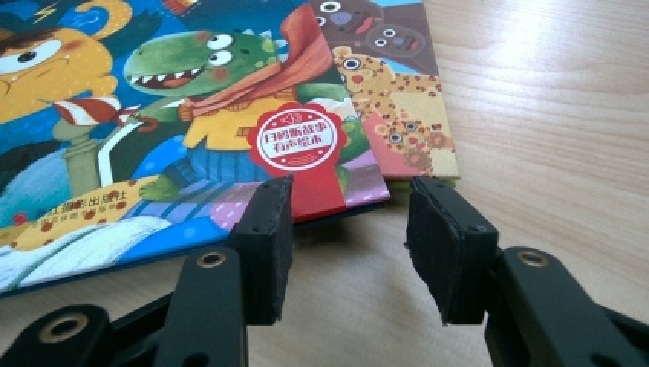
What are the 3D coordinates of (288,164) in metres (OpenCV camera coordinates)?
(-0.011, -0.006, 0.104)

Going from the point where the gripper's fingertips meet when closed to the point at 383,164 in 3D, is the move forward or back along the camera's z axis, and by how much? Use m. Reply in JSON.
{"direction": "forward", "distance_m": 0.018}

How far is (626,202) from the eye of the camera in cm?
13.5

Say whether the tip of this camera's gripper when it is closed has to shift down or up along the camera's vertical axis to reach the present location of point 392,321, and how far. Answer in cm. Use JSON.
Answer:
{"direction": "down", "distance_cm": 4.2}

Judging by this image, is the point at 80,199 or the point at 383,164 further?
the point at 383,164

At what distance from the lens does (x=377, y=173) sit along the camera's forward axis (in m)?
0.102

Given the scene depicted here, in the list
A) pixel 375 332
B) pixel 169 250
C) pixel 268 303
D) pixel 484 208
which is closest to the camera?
pixel 268 303

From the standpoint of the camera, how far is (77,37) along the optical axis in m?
0.170

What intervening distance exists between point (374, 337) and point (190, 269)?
0.250ft

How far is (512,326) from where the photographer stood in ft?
0.209

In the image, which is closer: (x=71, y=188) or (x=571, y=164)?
(x=71, y=188)

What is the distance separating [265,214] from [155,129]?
7.3 centimetres

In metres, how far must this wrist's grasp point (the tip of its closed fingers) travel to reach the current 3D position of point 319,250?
0.030

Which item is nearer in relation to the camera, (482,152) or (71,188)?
(71,188)

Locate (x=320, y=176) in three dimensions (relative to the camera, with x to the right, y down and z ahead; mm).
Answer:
(-1, -2, 101)

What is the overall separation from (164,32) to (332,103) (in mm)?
105

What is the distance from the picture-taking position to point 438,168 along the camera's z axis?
0.422 feet

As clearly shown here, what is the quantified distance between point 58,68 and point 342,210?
155 mm

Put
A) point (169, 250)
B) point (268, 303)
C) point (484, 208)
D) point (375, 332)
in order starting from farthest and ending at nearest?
point (484, 208)
point (375, 332)
point (169, 250)
point (268, 303)

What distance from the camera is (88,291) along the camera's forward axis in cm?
12.8

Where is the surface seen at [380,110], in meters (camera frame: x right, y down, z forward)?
(0.025, -0.031, 0.145)

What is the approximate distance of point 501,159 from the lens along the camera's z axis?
0.495 ft

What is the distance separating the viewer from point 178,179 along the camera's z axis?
0.103m

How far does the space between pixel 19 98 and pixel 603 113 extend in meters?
0.267

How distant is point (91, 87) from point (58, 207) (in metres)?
0.066

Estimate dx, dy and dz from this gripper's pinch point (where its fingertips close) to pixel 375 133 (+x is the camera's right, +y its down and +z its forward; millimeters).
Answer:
(13, -27, 26)

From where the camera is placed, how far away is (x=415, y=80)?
0.154 metres
